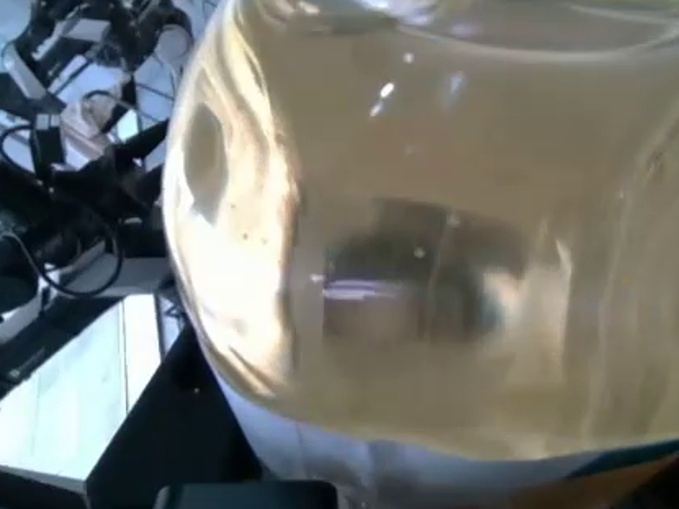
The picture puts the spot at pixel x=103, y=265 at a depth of 0.594 m.
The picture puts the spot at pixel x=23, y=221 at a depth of 0.566 m.
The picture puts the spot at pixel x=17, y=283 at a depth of 0.595 m.
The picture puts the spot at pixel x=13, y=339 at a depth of 0.633 m.
